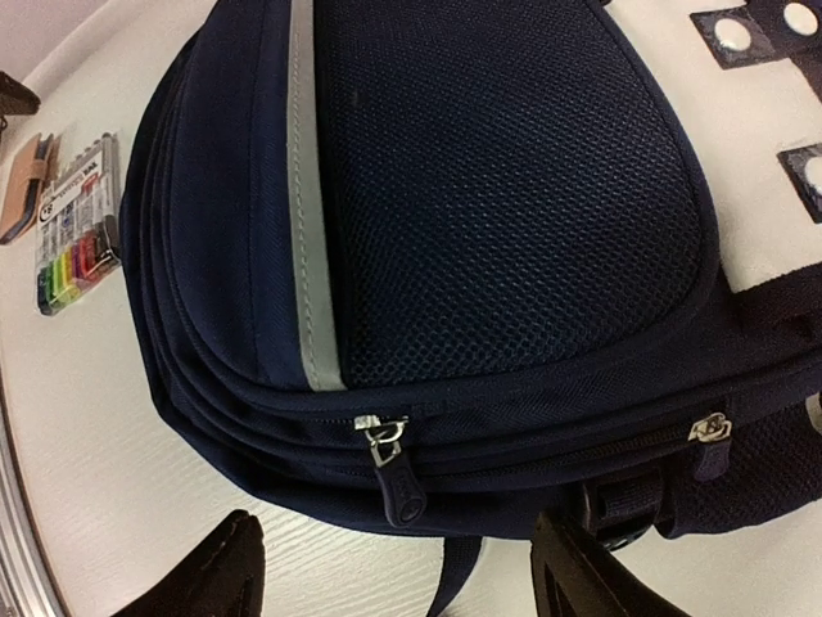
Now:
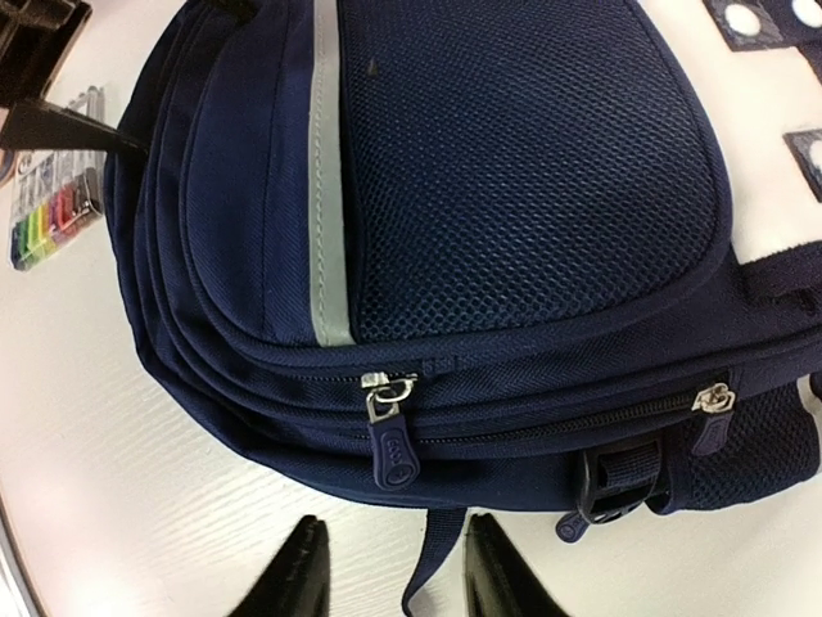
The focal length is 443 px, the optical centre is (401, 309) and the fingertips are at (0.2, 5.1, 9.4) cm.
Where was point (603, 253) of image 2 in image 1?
[587, 296]
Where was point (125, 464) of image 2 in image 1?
[158, 500]
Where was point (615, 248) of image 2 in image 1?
[599, 290]
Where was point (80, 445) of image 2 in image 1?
[114, 481]
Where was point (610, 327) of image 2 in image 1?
[596, 368]
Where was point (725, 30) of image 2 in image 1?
[714, 47]
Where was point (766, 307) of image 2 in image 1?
[761, 335]
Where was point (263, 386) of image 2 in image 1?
[264, 425]
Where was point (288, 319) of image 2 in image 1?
[280, 364]
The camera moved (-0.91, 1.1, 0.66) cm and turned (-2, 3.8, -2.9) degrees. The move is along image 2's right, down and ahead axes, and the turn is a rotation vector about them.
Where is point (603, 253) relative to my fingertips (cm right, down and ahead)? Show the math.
In image 1: (587, 296)
Lens distortion: too large to triangulate
Depth by eye ≈ 8.8 cm
Right of the camera ≈ 4.3 cm
Down from the camera ≈ -1.2 cm
From the fingertips = (right, down, depth) - fingertips = (4.3, -1.2, 8.8) - (0.2, 5.1, 9.4) = (4.1, -6.3, -0.6) cm
Would closing now pinch that exact spot? no
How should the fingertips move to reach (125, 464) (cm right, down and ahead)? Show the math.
In image 1: (158, 500)
Lens distortion: too large to triangulate
Depth by eye ≈ 22.3 cm
Right of the camera ≈ -16.9 cm
Down from the camera ≈ 9.5 cm
From the fingertips = (right, down, depth) - fingertips = (-16.9, 9.5, 22.3) - (0.2, 5.1, 9.4) = (-17.1, 4.4, 12.9) cm
Would closing now pinch that exact spot? no
